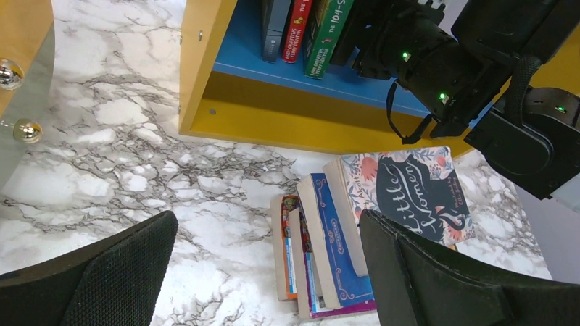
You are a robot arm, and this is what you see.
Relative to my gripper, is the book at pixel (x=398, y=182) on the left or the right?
right
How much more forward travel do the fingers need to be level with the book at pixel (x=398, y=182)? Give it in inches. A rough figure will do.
6 in
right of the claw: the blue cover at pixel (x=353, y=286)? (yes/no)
yes
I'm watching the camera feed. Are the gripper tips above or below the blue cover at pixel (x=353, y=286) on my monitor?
above
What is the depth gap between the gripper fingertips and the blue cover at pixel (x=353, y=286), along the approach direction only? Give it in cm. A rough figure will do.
4 cm
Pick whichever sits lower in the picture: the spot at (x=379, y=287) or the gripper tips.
the spot at (x=379, y=287)
